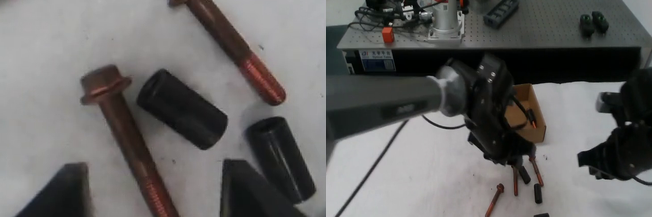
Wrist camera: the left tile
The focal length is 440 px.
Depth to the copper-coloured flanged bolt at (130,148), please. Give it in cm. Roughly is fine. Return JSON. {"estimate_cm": 17}
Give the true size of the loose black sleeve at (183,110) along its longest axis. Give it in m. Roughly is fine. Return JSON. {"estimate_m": 0.04}
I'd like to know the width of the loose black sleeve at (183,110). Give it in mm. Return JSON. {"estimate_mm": 17}
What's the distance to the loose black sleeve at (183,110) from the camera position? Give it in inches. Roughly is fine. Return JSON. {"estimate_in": 7}
